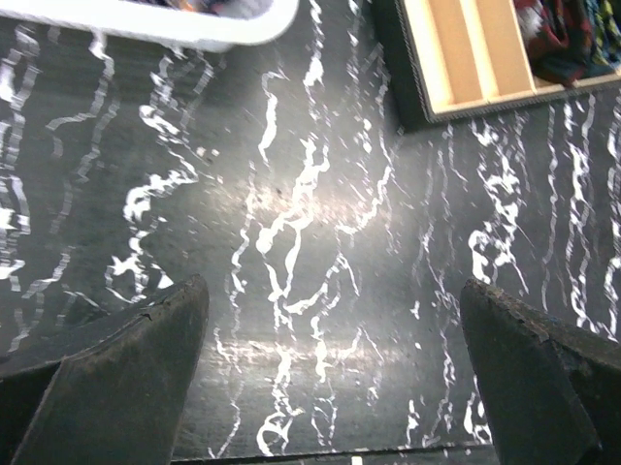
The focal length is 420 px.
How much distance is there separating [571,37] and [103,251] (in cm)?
45.9

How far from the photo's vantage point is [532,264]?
1.436 ft

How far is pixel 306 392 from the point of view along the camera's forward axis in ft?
1.22

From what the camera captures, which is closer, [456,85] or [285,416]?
[285,416]

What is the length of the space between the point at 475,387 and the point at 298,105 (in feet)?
1.08

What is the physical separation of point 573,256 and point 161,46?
469 millimetres

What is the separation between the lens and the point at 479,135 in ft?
1.41

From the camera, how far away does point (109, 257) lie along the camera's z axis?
33.9 cm

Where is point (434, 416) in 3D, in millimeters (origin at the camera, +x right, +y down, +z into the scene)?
(122, 180, 400)

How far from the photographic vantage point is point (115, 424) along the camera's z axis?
3.55 inches

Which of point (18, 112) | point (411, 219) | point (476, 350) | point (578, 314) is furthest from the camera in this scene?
point (578, 314)

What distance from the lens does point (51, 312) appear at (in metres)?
0.33

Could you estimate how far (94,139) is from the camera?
1.118ft

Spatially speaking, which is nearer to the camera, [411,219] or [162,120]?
[162,120]

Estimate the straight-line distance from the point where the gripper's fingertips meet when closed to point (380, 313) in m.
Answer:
0.26

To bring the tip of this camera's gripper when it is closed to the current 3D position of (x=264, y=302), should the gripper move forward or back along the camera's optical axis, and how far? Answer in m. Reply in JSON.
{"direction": "forward", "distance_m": 0.217}

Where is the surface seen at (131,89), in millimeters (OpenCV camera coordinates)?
(-144, -116, 349)

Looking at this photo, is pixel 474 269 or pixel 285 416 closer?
pixel 285 416

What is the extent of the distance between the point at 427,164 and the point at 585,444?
1.195 ft

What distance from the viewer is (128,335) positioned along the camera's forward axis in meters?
0.10

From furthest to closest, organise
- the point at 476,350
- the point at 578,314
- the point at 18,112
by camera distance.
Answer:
the point at 578,314, the point at 18,112, the point at 476,350

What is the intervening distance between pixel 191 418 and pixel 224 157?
0.22 metres

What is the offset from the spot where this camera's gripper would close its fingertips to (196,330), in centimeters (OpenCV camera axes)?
(-4.6, 1.3, -0.8)

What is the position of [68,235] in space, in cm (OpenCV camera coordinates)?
(-18.5, 0.3, 33.3)

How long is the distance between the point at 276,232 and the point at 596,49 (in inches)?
13.81

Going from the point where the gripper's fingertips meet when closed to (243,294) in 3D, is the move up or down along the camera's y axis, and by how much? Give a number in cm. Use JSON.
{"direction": "down", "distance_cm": 3.3}

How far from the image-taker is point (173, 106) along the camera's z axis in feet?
1.17
